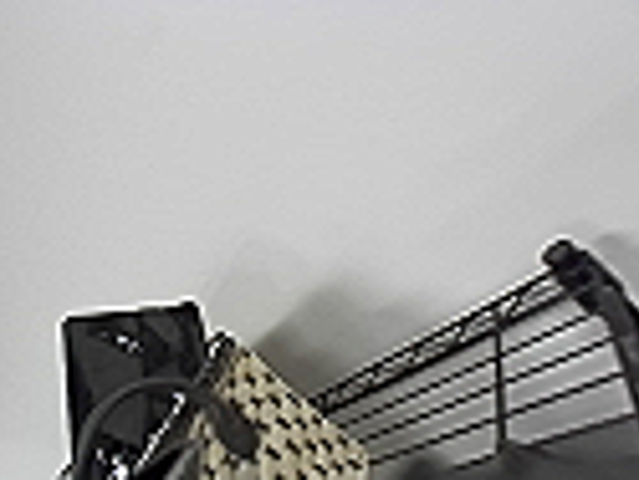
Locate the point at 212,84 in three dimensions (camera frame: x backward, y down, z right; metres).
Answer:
(-0.396, -0.140, -0.097)

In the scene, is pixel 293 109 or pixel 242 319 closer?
pixel 293 109

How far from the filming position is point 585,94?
329 mm

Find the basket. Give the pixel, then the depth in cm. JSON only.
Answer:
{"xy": [273, 421], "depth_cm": 35.9}

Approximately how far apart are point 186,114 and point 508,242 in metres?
0.318

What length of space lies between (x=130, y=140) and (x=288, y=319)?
0.273 m

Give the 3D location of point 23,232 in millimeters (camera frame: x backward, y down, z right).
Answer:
(-616, -11, -434)

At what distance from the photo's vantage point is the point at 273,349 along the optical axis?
1.889ft

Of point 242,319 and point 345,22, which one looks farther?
point 242,319

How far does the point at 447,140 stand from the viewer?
371 millimetres

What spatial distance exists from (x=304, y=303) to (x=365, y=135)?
220 mm

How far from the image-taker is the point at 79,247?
593 millimetres

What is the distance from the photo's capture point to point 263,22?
35.5cm

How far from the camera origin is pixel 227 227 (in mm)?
491

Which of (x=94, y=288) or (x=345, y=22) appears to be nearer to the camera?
(x=345, y=22)

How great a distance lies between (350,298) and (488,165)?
0.203 m

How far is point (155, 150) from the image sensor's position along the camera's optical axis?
0.456 m

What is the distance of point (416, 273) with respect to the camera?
45.2 cm
